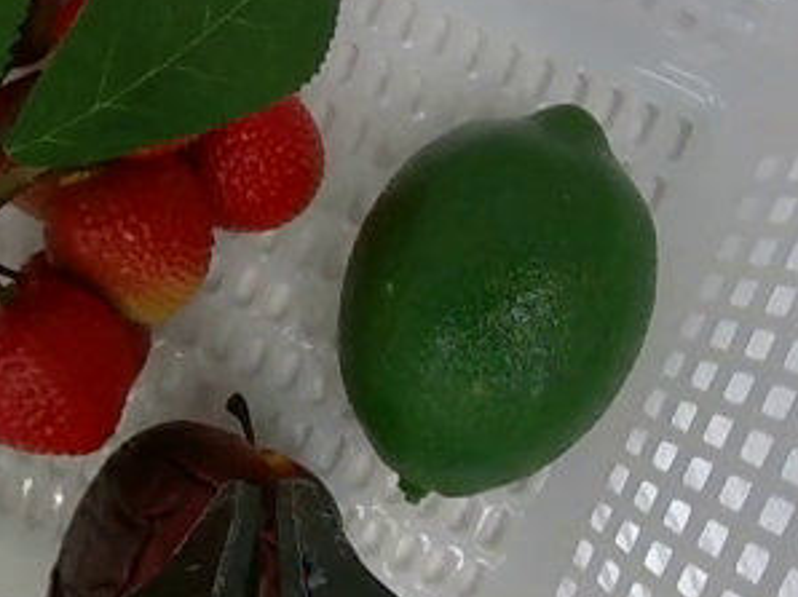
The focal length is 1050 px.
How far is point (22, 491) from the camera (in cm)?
28.6
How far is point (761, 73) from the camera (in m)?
0.247
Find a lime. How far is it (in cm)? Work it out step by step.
Location: (499, 301)
Opposite edges: (347, 388), (645, 209)
Apparent size = √((645 - 347)² + (388 - 209)²) = 348 px
Real size ≈ 7.3 cm
Distance = focal length × real size / apparent size = 1050 × 7.3 / 348 = 22.0 cm
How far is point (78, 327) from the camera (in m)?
0.207
